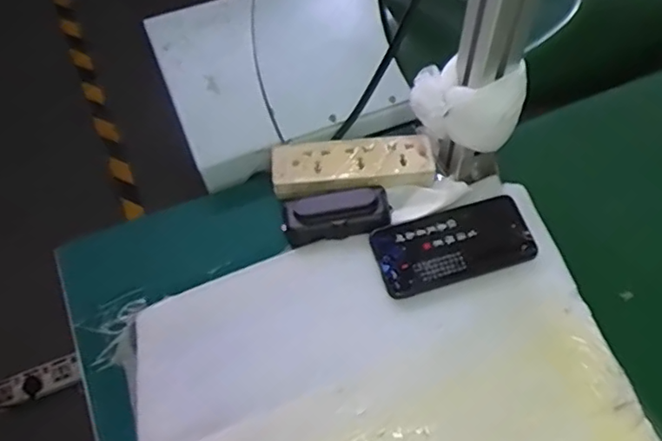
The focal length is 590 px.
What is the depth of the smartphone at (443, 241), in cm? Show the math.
Opposite edges: (378, 267), (525, 223)
Physical span parallel to the image plane ≈ 15.2 cm
Span in the image = √((525 − 378)² + (267 − 223)²) = 153 px
Distance = focal length × physical span ÷ span in the image = 590 × 15.2 ÷ 153 = 58.6 cm
